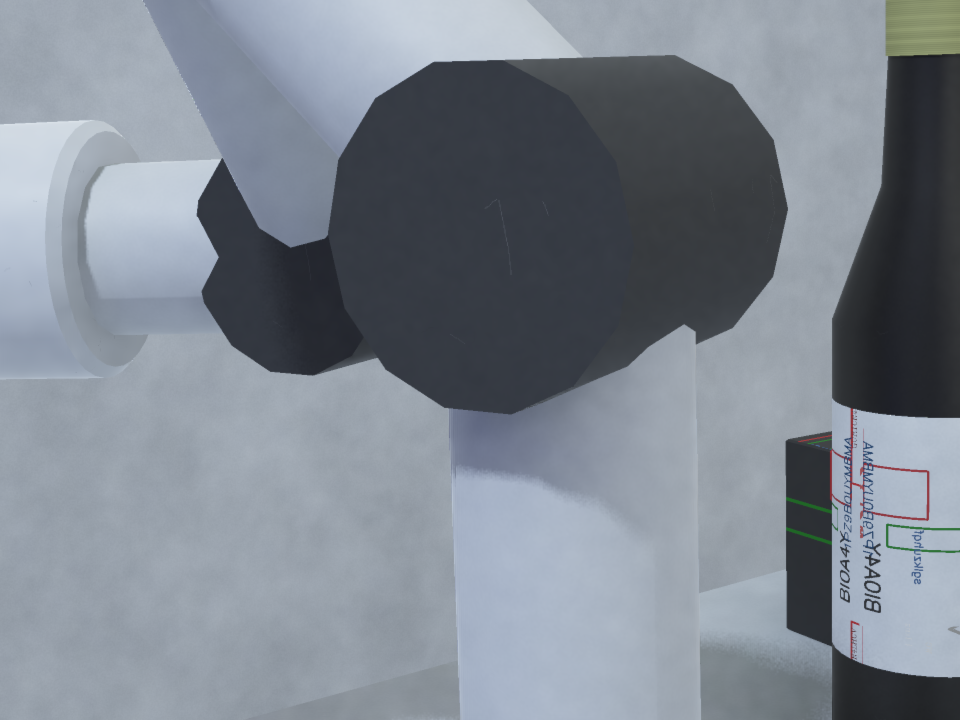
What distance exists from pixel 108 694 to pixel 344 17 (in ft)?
2.075

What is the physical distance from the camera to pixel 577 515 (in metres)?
0.298

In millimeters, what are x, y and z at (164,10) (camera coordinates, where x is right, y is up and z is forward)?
(-68, 75, 363)

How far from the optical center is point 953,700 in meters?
0.481

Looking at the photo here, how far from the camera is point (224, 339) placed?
883mm

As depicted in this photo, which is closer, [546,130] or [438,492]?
[546,130]

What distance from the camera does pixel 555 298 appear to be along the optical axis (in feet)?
0.913

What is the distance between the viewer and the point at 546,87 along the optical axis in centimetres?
27.3

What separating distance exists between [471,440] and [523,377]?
2.6cm

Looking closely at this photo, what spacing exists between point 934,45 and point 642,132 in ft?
0.701

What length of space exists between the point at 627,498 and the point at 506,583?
0.089 ft

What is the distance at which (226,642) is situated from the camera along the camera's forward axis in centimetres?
90.5

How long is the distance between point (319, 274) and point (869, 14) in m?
0.810

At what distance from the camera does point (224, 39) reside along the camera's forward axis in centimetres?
36.4

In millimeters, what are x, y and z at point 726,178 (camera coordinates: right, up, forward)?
(44, 32, 302)

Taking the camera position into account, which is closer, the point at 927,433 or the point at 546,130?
the point at 546,130

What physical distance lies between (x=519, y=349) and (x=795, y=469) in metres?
0.366

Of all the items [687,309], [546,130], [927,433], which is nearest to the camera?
[546,130]

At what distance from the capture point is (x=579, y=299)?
10.86 inches

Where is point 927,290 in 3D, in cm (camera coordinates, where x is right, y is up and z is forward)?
(12.3, 1.9, 46.7)

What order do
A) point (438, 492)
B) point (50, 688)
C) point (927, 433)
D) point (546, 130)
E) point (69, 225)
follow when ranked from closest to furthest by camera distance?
point (546, 130) < point (69, 225) < point (927, 433) < point (50, 688) < point (438, 492)

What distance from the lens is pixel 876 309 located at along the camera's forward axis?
475 millimetres
